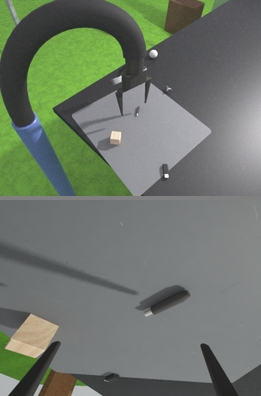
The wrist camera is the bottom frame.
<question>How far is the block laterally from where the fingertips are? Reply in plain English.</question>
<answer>11.2 cm to the left, roughly.</answer>
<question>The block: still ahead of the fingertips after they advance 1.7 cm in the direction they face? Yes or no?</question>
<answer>yes</answer>
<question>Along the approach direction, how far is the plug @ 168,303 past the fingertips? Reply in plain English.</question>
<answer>About 3.1 cm.</answer>
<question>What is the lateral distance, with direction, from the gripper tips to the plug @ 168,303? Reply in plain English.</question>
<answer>Roughly 3.2 cm to the right.</answer>
